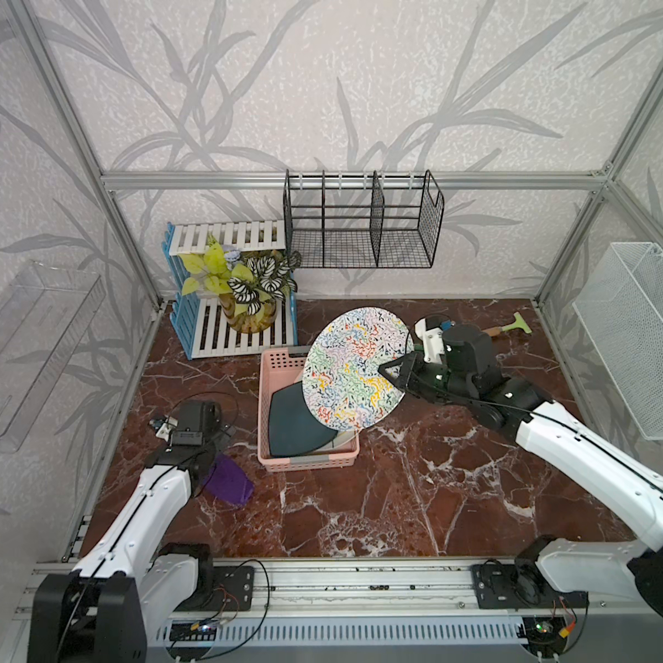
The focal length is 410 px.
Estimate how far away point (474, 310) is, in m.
1.207
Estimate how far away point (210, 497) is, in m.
0.855
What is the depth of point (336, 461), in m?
0.869
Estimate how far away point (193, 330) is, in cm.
112.6
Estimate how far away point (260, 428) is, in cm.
87.3
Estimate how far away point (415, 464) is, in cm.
90.7
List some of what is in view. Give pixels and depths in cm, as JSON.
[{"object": "blue white slatted crate", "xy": [199, 328], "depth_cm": 114.1}]
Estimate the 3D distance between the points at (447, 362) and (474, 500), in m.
0.417
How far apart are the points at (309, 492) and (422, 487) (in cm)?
24.3
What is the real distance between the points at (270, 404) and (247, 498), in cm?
22.4
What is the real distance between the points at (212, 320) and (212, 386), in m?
0.218
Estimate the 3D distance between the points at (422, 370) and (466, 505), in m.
0.364
